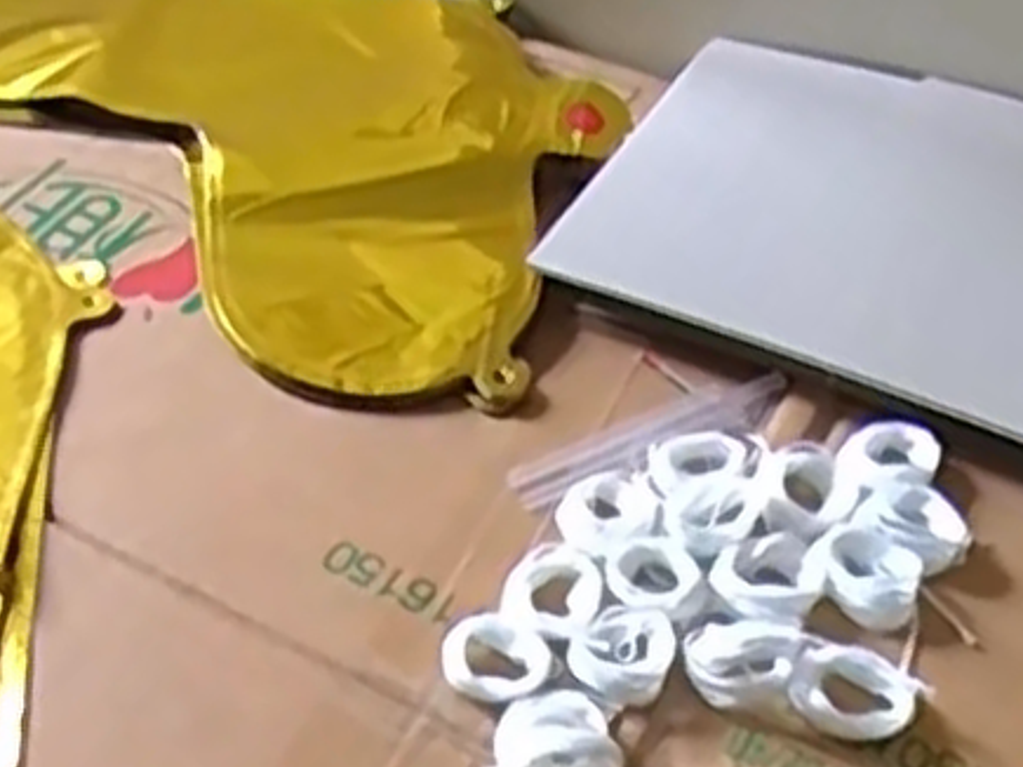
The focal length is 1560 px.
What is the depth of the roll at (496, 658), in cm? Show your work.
Opposite edges: (439, 657), (554, 657)
True size ≈ 3.1 cm
Size in the image = 554 − 439 = 115 px
Distance = focal length × true size / size in the image = 1560 × 3.1 / 115 = 42.1 cm
